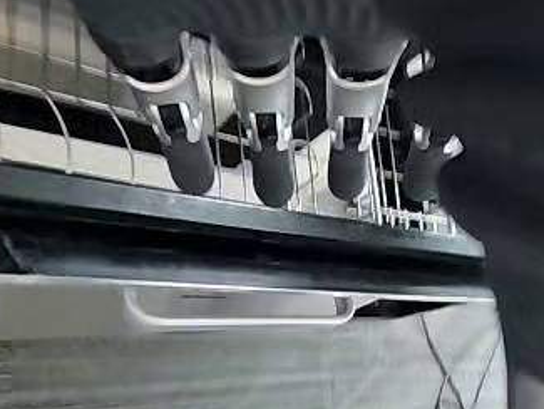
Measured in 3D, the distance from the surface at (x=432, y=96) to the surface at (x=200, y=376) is 806 mm.
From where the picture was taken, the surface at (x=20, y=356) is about 707 mm away.
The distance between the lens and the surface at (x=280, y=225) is 233 mm.
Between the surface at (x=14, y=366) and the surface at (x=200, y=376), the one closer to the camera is the surface at (x=14, y=366).
